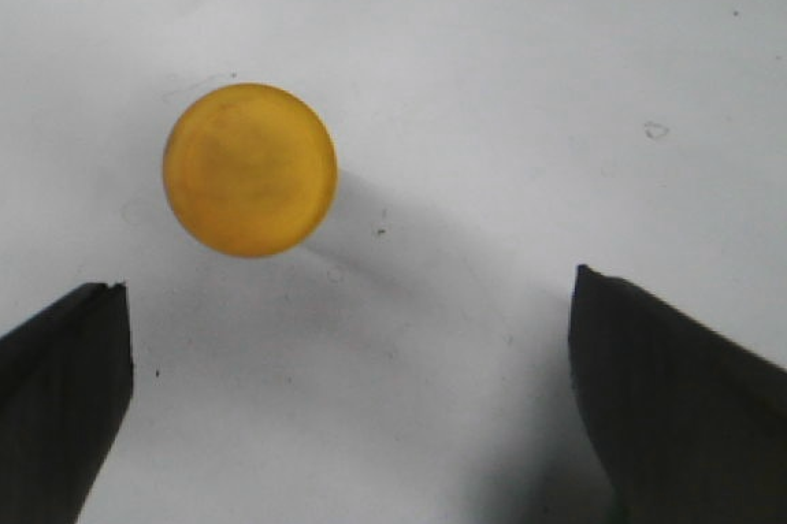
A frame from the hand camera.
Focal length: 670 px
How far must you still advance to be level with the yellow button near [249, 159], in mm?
42 millimeters forward.

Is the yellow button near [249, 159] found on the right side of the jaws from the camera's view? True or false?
false

